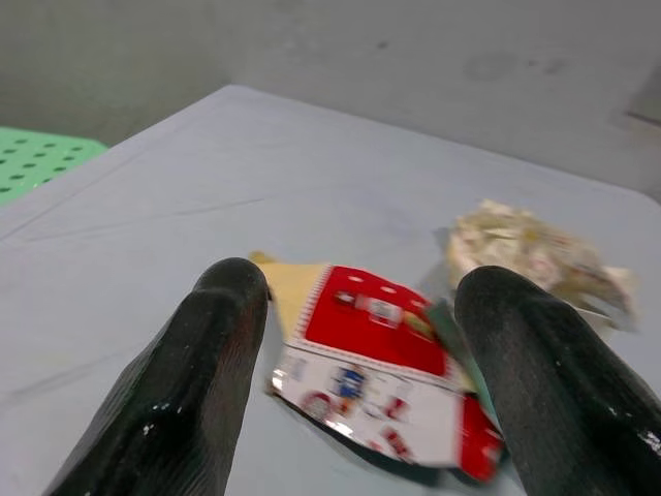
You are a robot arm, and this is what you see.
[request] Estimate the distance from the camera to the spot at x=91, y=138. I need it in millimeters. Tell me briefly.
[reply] Somewhere near 876 millimetres.
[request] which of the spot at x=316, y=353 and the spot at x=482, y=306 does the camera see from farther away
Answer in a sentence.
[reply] The spot at x=316, y=353, it's more distant.
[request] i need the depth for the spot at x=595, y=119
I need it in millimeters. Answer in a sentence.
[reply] The spot at x=595, y=119 sits about 842 millimetres away.
